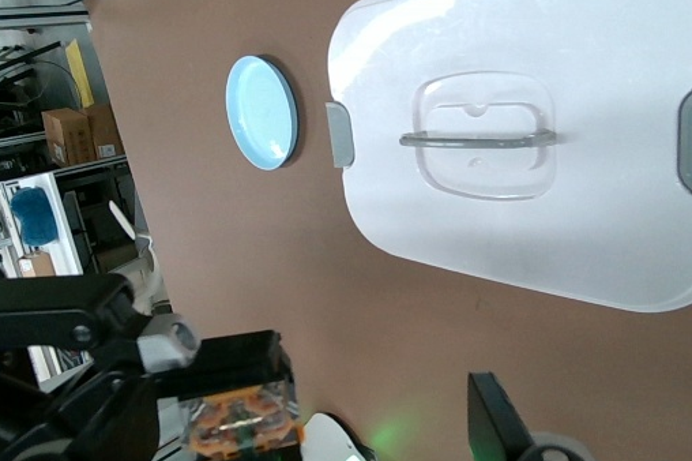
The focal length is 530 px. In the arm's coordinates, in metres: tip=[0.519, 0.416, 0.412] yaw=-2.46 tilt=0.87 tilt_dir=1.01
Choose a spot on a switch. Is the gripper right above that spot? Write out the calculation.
Switch: at (236, 430)
Where the gripper would land: (635, 184)
Error right in the image ≈ -0.014 m
Error up in the image ≈ -0.014 m
Image right, in the arm's axes = (cos(yaw), sin(yaw)) = (cos(-2.46), sin(-2.46)) = (-0.777, -0.630)
Image up, in the arm's axes = (-sin(yaw), cos(yaw)) = (0.630, -0.777)
Move = error right · image right + error up · image up = -0.014 · (-0.777, -0.630) + (-0.014) · (0.630, -0.777) = (0.002, 0.020) m
Target = tip + move = (0.519, 0.416) + (0.002, 0.020) = (0.521, 0.436) m
Distance to move = √(0.002² + 0.020²) = 0.02010 m
Lined up (within 0.02 m)? 0.02010 ≥ 0.02, so no
